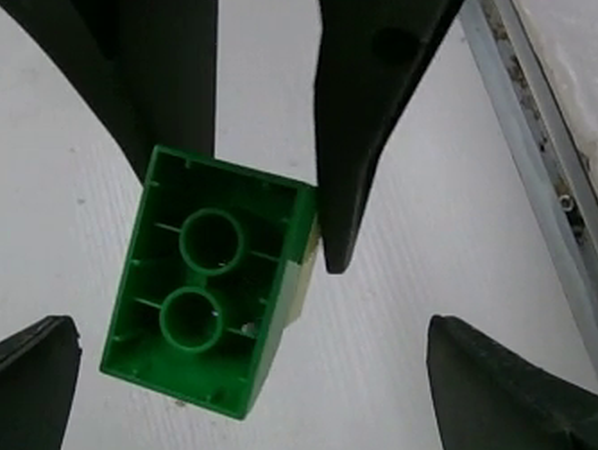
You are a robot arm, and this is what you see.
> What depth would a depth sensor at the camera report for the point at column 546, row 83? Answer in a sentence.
Relative to the camera, the point at column 546, row 83 sits at a depth of 39.6 centimeters.
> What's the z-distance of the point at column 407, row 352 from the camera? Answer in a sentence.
The depth of the point at column 407, row 352 is 35.8 centimeters.
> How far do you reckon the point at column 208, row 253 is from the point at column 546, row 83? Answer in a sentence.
distance from the point at column 208, row 253 to the point at column 546, row 83 is roughly 31.0 centimeters
